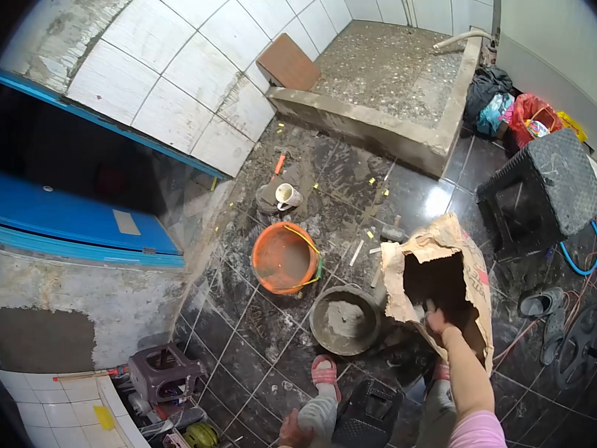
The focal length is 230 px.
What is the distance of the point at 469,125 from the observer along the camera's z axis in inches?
30.58

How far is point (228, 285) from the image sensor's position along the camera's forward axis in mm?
1283

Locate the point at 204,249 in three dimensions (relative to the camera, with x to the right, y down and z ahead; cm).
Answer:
(-59.7, 16.0, 137.4)

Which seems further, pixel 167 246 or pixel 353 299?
pixel 167 246

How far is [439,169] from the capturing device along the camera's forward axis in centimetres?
81.3

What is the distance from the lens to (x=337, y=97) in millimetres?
1079

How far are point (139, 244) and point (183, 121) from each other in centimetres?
81.4

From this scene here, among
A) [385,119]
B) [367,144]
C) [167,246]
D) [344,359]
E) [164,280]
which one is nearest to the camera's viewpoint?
[385,119]

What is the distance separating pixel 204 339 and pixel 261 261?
0.835 m

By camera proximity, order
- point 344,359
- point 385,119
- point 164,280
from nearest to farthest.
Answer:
point 385,119 < point 344,359 < point 164,280

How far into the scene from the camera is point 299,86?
1158 millimetres

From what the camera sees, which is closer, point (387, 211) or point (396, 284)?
point (396, 284)

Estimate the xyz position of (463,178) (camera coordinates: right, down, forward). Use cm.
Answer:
(73.0, -20.6, 81.4)

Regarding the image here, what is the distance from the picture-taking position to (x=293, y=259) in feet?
3.587

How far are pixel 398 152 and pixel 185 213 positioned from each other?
4.720ft

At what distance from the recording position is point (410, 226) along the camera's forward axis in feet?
2.913

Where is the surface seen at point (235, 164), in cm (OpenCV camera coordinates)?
(-36.7, -34.1, 126.3)

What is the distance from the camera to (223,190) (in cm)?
133.6

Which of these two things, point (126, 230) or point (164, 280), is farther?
point (164, 280)

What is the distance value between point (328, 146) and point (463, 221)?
74.8cm

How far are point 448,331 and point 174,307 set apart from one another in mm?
1671

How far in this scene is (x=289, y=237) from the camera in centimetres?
105.2

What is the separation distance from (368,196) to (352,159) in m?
0.209
